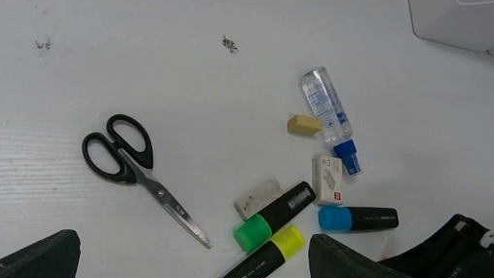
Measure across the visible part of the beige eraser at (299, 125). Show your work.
Physical size ≈ 3.8 cm
Endpoints: (287, 125), (322, 125)
Size in pixels = 322 − 287 = 35 px
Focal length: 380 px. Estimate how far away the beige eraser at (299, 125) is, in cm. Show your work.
Depth = focal length × physical size / size in pixels = 380 × 3.8 / 35 = 41.3 cm
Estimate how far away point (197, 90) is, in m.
0.407
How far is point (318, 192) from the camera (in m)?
0.417
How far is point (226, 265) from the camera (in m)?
0.375
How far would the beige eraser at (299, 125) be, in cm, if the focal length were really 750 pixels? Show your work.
Depth = focal length × physical size / size in pixels = 750 × 3.8 / 35 = 81.4 cm
